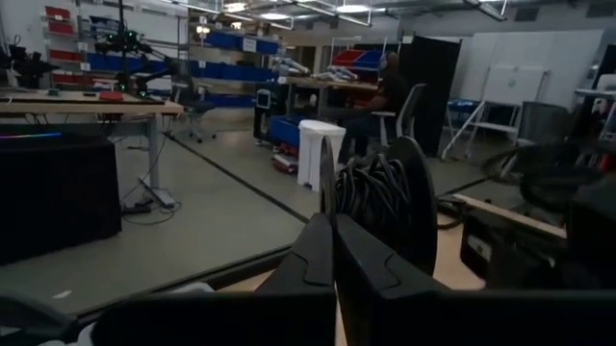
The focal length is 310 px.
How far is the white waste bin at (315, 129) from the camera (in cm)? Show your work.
Actual size ≈ 62.8 cm
Edges: (306, 183), (323, 122)
Size in the image = √((323 − 306)² + (183 − 122)²) = 63 px
Depth = focal length × actual size / size in the image = 310 × 62.8 / 63 = 309.0 cm
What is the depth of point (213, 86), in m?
5.037
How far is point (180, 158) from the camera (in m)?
3.598
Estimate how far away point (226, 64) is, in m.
5.055
